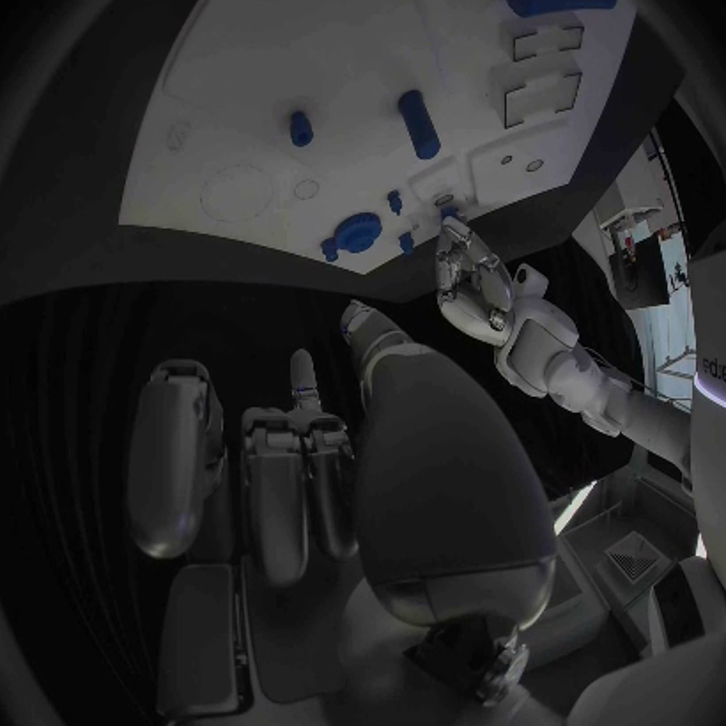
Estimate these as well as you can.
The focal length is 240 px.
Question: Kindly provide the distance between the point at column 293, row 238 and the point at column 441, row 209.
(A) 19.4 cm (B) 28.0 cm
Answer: (A)

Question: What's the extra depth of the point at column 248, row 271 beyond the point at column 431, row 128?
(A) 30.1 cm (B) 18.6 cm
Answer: (B)

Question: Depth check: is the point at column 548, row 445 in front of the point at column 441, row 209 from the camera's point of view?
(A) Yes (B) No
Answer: (B)

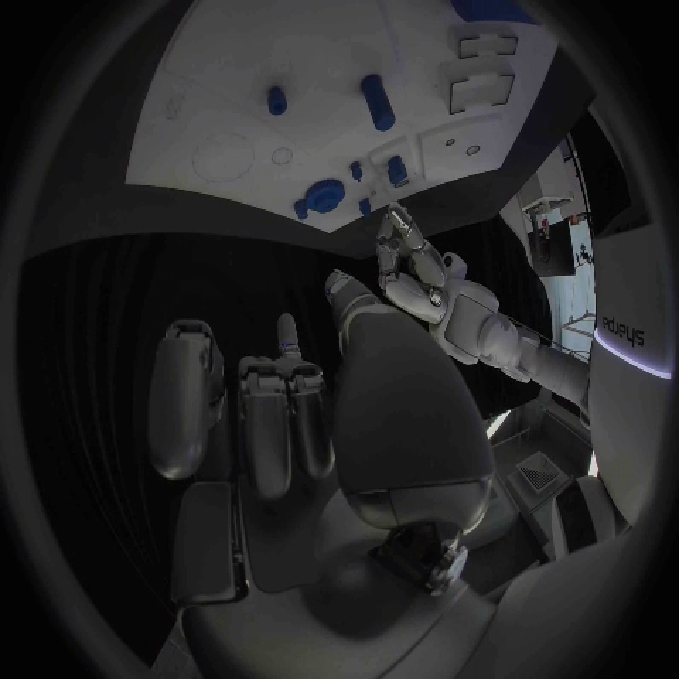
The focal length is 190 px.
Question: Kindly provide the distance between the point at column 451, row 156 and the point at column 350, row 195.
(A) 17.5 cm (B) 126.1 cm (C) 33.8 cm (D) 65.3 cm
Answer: (A)

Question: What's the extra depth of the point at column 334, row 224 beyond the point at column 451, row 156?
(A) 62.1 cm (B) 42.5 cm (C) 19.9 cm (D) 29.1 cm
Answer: (C)

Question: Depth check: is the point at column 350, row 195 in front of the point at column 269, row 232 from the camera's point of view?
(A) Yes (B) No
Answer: (A)

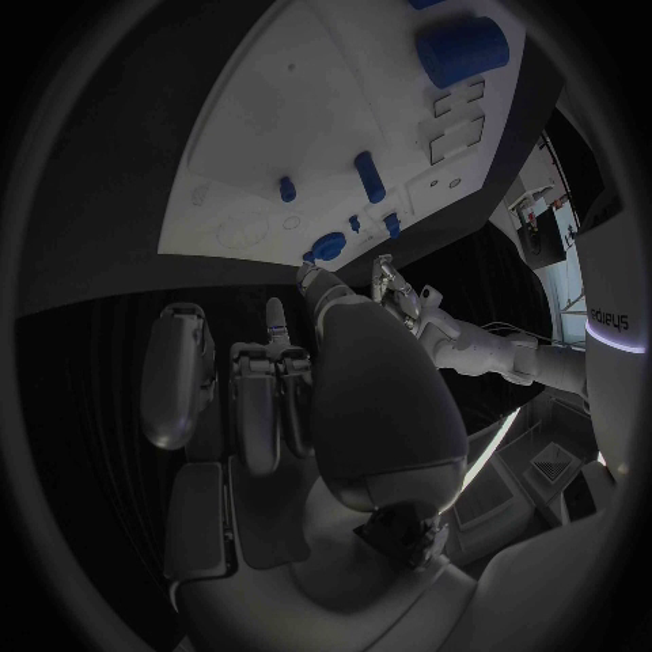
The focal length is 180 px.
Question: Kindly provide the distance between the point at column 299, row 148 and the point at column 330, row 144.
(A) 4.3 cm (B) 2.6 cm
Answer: (B)

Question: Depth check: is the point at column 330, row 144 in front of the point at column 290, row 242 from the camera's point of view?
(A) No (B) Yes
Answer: (B)

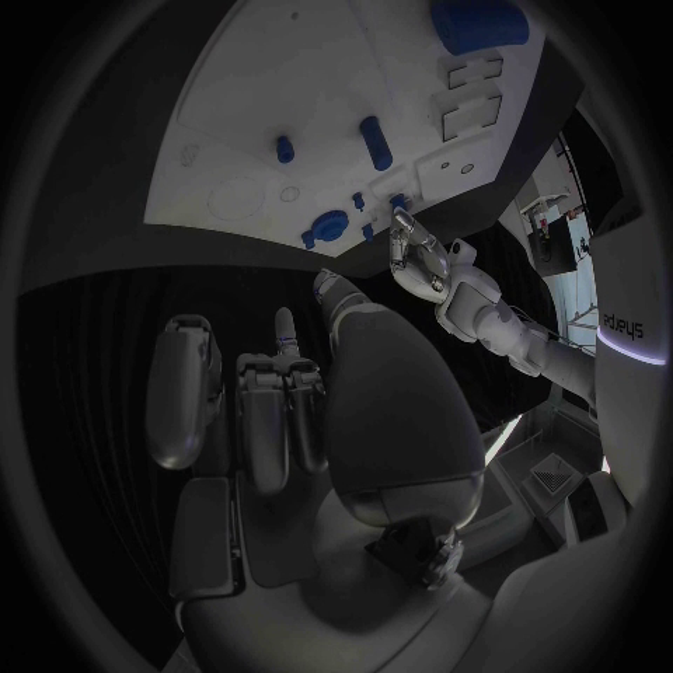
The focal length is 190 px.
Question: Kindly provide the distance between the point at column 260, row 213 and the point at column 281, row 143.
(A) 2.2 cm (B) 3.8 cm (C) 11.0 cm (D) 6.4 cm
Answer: (C)

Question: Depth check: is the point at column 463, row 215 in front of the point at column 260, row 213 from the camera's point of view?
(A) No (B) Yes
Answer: (A)

